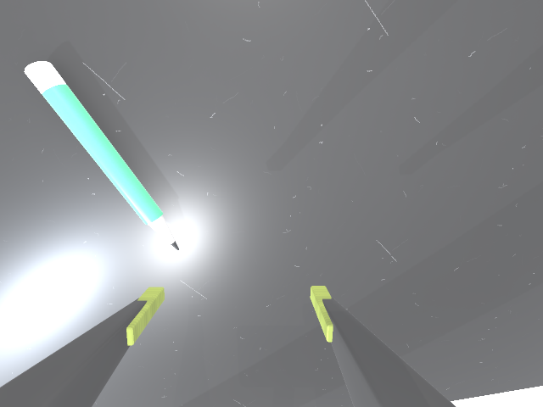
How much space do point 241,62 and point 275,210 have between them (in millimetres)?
94

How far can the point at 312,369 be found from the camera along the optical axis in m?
0.248

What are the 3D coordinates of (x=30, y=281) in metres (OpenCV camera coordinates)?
(-0.184, 0.060, 0.199)

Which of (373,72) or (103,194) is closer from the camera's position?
(373,72)

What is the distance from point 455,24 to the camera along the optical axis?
0.468 ft

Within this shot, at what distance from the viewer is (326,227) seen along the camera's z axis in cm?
18.9

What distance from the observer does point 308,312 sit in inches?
8.66

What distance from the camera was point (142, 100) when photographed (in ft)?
0.499

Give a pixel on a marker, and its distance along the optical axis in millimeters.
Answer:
[97, 145], 149 millimeters

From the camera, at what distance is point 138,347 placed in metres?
0.229

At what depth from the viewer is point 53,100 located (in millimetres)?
138

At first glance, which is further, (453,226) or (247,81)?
(453,226)

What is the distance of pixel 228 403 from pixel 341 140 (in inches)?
10.91

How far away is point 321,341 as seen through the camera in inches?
9.21

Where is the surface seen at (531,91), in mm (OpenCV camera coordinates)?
(158, -68, 157)

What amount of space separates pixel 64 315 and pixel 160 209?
0.133m

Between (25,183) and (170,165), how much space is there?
0.316ft

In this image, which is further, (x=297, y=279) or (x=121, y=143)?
(x=297, y=279)
